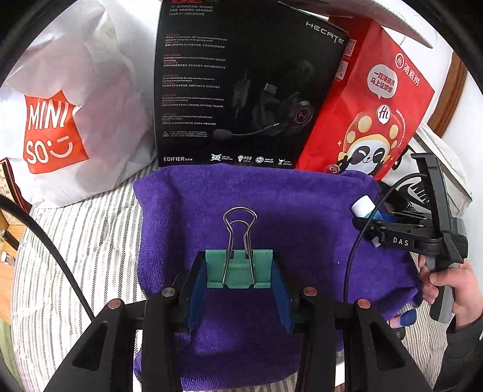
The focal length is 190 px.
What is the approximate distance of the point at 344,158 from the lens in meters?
0.248

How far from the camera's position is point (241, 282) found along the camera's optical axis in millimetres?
110

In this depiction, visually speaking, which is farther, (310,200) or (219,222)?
(310,200)

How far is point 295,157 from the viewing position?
10.49 inches

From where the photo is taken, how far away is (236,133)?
219 millimetres

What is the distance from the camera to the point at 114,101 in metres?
0.118

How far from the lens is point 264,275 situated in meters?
0.110

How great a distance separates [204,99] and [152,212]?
0.433ft

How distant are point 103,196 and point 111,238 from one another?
6.7 centimetres

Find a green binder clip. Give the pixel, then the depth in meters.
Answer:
[238,266], 0.110 meters

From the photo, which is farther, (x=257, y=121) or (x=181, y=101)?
(x=257, y=121)

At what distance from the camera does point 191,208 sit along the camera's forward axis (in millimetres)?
197

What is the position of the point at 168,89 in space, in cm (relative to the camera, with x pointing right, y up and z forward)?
(-7.4, 12.7, 15.6)

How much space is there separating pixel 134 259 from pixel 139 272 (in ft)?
0.170

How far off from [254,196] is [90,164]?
0.191 meters

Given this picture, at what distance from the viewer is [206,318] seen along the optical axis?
0.138 m

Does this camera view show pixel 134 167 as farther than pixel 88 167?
Yes

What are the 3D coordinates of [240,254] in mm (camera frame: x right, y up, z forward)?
(1, -27, 111)

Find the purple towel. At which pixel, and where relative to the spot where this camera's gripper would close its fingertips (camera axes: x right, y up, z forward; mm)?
(301, 211), offset (83, 32, 101)
